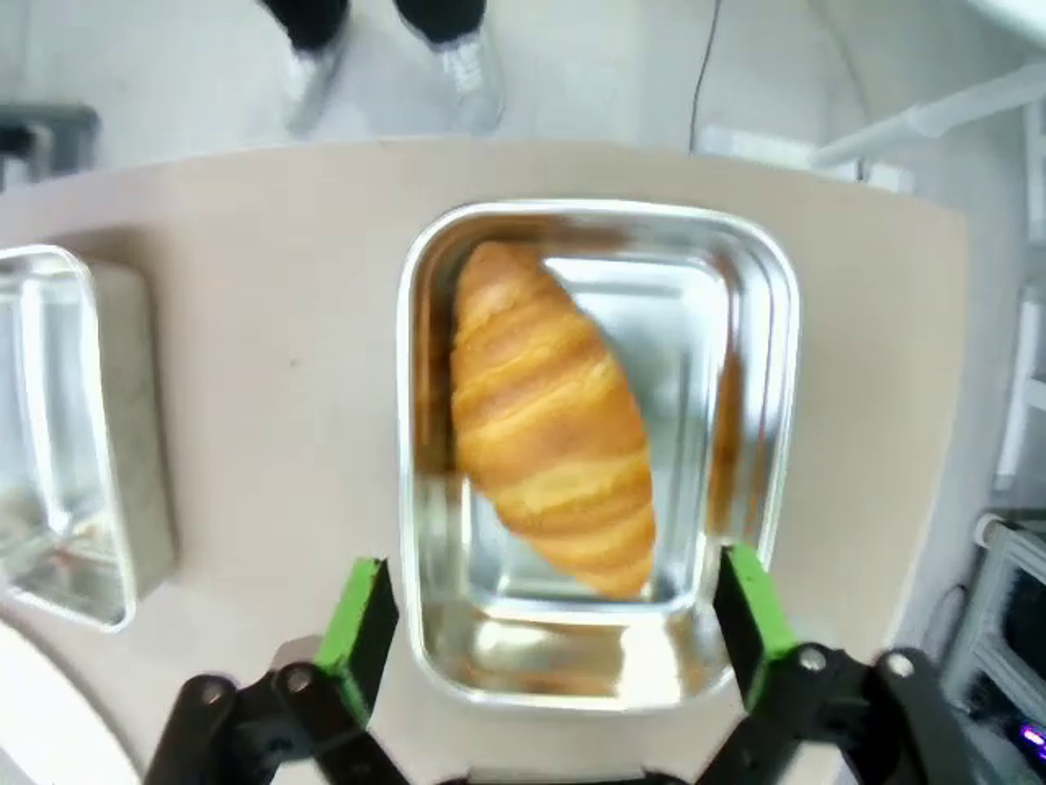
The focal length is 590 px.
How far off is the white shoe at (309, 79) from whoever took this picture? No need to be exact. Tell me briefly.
982 mm, roughly.
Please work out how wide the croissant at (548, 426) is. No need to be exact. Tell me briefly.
66 mm, roughly.
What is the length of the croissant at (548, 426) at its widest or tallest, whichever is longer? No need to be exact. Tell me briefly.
Around 123 mm long.
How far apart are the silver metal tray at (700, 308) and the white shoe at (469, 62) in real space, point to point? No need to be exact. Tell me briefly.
About 957 mm, straight-line.
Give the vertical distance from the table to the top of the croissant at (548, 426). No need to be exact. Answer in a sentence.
It reaches 49 mm.
